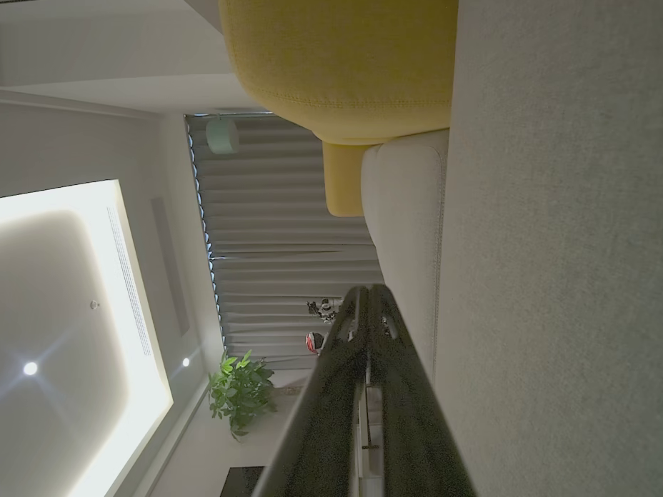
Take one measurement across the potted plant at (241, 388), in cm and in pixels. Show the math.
Physical size ≈ 75.8 cm
Edges: (213, 417), (265, 365)
Apparent size = sqrt((265 - 213)^2 + (417 - 365)^2) = 74 px
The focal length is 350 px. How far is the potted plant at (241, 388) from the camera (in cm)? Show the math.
Distance from the camera = focal length * physical size / apparent size = 350 * 75.8 / 74 = 358.5 cm
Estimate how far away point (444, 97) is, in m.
0.51
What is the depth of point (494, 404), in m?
0.27
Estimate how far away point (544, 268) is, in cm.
19.9
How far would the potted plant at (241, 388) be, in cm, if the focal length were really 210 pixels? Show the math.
Distance from the camera = focal length * physical size / apparent size = 210 * 75.8 / 74 = 215.1 cm
